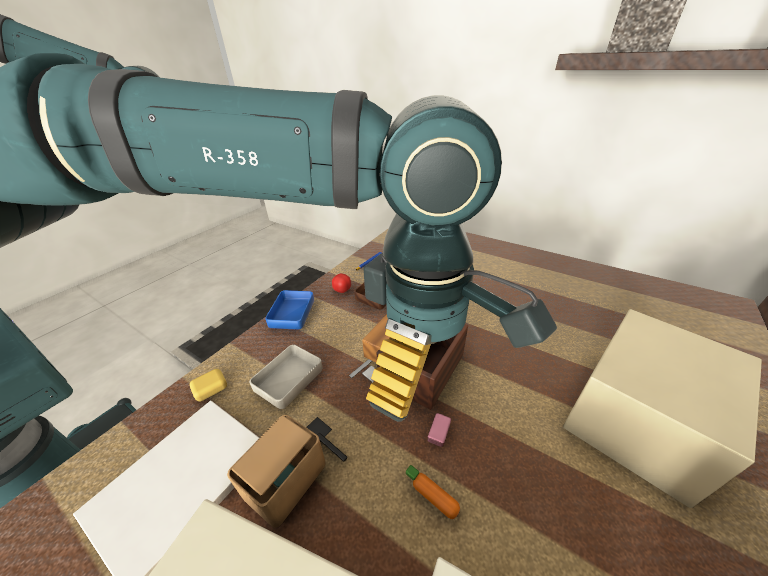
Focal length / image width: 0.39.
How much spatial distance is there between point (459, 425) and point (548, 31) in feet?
5.469

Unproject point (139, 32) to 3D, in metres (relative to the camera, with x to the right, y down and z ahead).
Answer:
(-1.694, -1.770, 2.210)

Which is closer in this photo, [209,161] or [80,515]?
[209,161]

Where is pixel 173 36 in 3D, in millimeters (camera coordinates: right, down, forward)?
(-1568, -1873, 2377)

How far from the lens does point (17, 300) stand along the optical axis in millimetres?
2106

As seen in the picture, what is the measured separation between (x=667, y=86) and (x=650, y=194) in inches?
16.99

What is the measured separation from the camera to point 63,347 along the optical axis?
6.030 ft

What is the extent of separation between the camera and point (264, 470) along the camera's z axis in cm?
42.9

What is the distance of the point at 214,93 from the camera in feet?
0.590

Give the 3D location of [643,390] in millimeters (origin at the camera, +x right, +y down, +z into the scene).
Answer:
(373, 147, 458)

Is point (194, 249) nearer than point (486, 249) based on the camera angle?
No

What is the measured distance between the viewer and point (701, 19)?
1136 mm

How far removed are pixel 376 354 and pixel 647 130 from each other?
1582 millimetres

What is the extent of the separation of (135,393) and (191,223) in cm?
181.1

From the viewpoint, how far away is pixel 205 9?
2.494 m

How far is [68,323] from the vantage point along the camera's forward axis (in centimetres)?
200.6

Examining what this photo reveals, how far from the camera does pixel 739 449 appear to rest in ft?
1.274

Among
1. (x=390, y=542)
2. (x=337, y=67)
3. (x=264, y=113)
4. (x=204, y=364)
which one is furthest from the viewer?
(x=337, y=67)

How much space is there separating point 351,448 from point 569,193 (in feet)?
5.483

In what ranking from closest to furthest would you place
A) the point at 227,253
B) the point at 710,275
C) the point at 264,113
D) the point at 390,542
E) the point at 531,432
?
1. the point at 264,113
2. the point at 390,542
3. the point at 531,432
4. the point at 710,275
5. the point at 227,253

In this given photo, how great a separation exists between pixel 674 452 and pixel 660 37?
1.360 m

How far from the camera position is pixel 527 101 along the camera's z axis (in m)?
1.536
